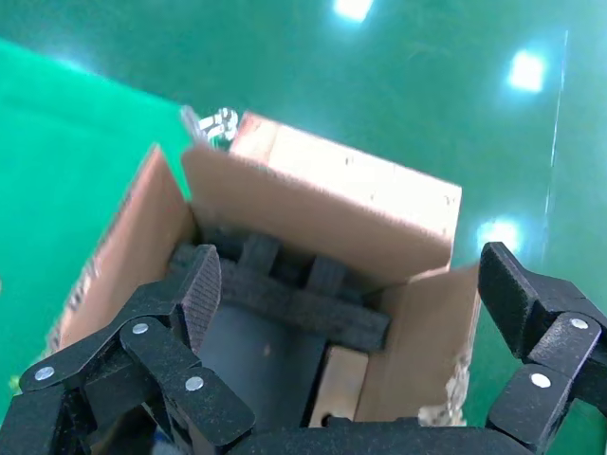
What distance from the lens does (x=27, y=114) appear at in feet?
1.751

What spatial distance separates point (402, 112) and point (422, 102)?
0.038 metres

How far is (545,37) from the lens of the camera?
0.684 m

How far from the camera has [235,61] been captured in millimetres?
591

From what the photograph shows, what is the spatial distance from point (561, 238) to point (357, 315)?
1.247 feet

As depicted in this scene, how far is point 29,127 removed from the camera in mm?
530

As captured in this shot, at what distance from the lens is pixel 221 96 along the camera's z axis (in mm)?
576

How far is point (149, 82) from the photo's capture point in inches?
22.27

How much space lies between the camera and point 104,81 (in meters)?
0.557

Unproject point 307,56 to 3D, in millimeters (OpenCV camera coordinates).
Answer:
(7, -251, 609)

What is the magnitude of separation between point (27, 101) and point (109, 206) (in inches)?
6.77

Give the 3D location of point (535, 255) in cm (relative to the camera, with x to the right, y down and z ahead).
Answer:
(34.2, 4.1, 59.0)

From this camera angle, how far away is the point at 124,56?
570mm

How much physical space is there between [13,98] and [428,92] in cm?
56.4

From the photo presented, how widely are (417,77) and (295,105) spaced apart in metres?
0.200

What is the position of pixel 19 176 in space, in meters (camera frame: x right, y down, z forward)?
(-0.344, -0.061, 0.516)

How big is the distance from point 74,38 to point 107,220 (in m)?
0.257

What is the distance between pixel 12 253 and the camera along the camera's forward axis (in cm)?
49.6
